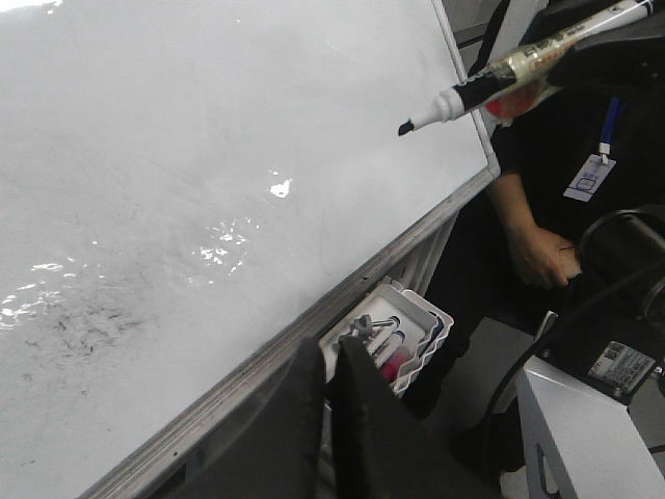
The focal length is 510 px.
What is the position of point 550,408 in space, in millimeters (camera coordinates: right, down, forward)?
(208, 172, 495)

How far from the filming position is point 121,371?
0.845 ft

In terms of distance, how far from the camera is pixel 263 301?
0.33 metres

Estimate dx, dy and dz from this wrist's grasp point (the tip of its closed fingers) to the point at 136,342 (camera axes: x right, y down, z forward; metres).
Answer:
(-0.101, 0.026, 0.149)

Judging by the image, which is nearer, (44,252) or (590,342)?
(44,252)

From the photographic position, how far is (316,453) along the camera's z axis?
0.07m

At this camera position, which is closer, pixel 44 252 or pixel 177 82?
pixel 44 252

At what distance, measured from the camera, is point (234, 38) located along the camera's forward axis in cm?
35.0

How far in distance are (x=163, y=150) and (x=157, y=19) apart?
0.260 ft

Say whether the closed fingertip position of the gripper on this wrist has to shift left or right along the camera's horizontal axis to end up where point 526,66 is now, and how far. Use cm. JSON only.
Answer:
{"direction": "right", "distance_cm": 8.7}

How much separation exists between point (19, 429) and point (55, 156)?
0.12m

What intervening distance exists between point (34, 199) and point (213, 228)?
0.10 metres

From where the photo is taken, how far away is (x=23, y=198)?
23.8 cm

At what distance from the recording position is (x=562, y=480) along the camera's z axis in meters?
0.47

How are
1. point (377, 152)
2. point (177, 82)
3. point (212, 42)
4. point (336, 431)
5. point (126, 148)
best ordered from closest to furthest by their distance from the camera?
point (336, 431) < point (126, 148) < point (177, 82) < point (212, 42) < point (377, 152)

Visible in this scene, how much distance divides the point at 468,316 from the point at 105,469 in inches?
34.54

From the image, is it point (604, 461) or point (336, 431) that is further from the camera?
point (604, 461)

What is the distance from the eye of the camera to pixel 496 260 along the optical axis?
105.7 centimetres

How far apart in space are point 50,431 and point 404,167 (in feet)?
1.18

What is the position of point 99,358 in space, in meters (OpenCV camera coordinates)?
(-0.114, 0.063, 0.251)

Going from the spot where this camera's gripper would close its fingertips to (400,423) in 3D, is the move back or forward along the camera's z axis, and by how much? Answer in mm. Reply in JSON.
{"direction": "back", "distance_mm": 38}

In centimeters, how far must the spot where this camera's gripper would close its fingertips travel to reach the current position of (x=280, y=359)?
21.9

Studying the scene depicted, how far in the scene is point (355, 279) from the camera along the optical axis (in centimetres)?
40.4

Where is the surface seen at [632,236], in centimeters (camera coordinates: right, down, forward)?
(26.5, 0.7, 45.8)

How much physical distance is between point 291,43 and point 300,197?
120 millimetres

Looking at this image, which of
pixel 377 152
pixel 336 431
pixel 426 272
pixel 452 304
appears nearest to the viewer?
pixel 336 431

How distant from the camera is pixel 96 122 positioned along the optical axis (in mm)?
269
